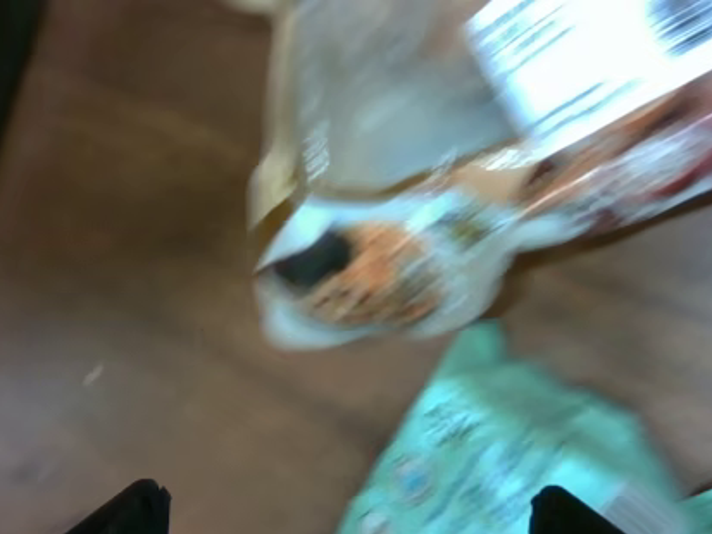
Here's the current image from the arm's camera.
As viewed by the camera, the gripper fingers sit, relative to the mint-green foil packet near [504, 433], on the left.
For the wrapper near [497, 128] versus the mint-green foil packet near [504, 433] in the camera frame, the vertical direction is up.
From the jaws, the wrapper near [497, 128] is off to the right as seen in the photo.
